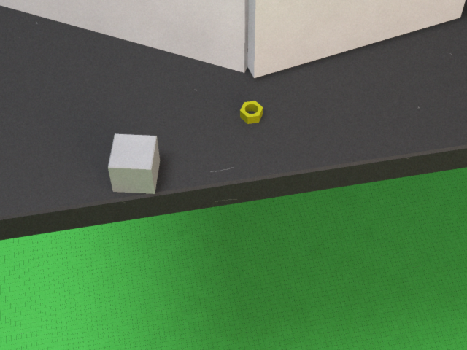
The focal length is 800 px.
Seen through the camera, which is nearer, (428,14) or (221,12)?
(221,12)

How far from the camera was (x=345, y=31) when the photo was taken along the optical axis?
0.67m

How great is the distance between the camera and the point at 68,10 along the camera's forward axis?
699 millimetres

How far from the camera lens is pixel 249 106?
645 mm

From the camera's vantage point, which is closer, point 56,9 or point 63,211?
point 63,211

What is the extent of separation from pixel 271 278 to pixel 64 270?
1.383 ft

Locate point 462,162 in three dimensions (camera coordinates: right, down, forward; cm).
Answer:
(18.3, -1.0, 64.4)

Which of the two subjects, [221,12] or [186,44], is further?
[186,44]

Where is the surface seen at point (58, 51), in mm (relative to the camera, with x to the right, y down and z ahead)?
(-151, -107, 693)

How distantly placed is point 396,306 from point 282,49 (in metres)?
1.03

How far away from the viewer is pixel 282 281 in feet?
5.31

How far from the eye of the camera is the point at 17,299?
1.60 m

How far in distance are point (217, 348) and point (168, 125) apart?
0.96m

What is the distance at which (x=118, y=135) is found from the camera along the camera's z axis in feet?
1.95

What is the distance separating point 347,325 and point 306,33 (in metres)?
1.01

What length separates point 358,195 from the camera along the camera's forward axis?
1742 mm

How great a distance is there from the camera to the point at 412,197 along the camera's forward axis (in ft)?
5.71

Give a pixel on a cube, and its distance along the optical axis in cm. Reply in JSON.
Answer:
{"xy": [134, 163], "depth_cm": 57.9}
